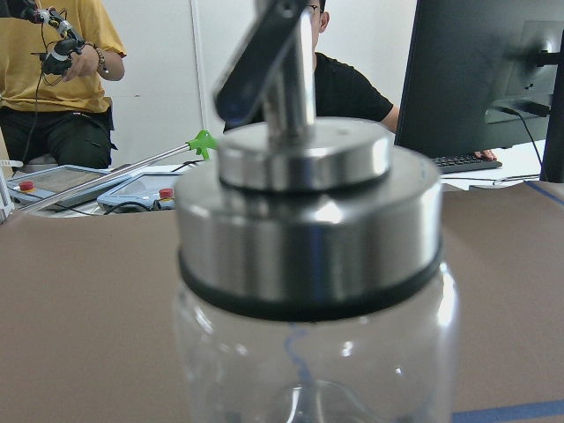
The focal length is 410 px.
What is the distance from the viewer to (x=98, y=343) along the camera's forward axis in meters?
0.33

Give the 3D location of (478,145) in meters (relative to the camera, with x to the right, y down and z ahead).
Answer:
(0.351, -0.115, 0.731)

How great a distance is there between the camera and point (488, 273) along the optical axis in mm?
406

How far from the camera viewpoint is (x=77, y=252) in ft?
1.59

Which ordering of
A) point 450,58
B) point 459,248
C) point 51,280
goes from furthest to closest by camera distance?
point 450,58, point 459,248, point 51,280

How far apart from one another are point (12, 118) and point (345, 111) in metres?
1.19

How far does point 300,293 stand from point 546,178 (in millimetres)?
597

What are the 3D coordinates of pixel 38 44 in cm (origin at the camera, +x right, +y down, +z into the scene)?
(-88.8, -60.1, 147.2)

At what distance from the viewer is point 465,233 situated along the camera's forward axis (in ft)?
1.62

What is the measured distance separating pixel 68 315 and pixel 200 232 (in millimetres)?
155

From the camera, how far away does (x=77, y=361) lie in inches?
12.14

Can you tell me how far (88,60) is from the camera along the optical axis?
141.1 cm

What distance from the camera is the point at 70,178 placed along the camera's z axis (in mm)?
1038

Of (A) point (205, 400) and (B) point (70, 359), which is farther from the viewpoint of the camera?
(B) point (70, 359)

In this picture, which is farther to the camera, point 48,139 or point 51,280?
point 48,139

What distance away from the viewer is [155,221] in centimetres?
56.4

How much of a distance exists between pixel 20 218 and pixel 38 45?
120.4cm

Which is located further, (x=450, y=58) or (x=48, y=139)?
(x=48, y=139)

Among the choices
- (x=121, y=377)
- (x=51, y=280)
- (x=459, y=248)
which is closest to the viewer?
(x=121, y=377)

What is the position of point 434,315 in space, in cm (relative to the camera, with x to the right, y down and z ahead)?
(12.3, 8.6, 33.3)

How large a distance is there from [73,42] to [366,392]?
1.24 m

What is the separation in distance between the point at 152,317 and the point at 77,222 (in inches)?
11.18

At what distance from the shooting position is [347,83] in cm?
133.1
